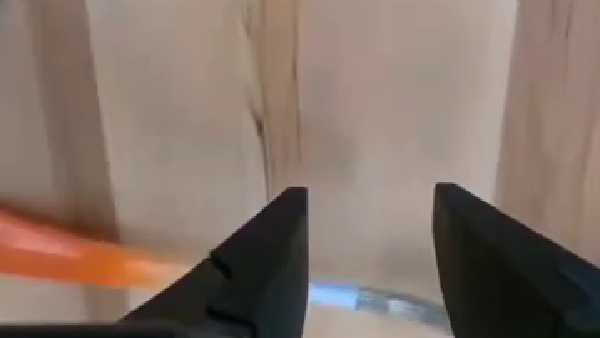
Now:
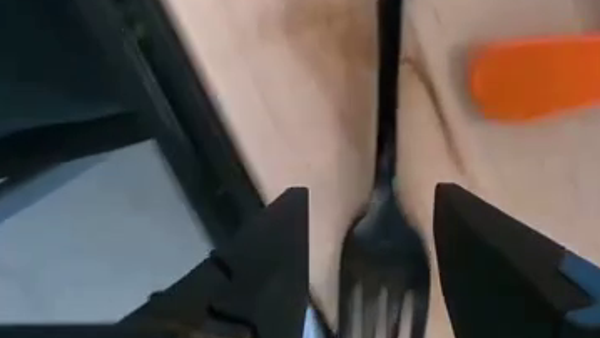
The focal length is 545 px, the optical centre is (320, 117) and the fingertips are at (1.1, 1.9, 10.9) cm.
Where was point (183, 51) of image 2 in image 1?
out of view
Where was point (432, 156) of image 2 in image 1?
out of view
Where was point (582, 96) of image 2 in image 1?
[45, 271]
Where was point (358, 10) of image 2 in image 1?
out of view
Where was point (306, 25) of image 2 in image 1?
out of view
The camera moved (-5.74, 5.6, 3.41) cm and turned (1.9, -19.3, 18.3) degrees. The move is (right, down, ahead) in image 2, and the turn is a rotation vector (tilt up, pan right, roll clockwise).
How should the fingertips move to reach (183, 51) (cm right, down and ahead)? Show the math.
Match in image 1: out of view, so can't triangulate
Estimated depth ≈ 12.9 cm
Right of the camera = (x - centre x) × depth / focal length = (183 - 320) × 12.9 / 545 = -3.2 cm
Down from the camera = (y - centre y) × depth / focal length = (51 - 117) × 12.9 / 545 = -1.6 cm
From the fingertips = (right, down, depth) - fingertips = (-3.2, -1.6, 12.9) - (1.1, 1.9, 10.9) = (-4.3, -3.5, 2.0) cm
Between the fingers? no
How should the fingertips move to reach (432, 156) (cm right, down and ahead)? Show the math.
Match in image 1: out of view, so can't triangulate
Estimated depth ≈ 12.5 cm
Right of the camera = (x - centre x) × depth / focal length = (432 - 320) × 12.5 / 545 = 2.6 cm
Down from the camera = (y - centre y) × depth / focal length = (156 - 117) × 12.5 / 545 = 0.9 cm
From the fingertips = (right, down, depth) - fingertips = (2.6, 0.9, 12.5) - (1.1, 1.9, 10.9) = (1.5, -1.0, 1.6) cm
Between the fingers? no
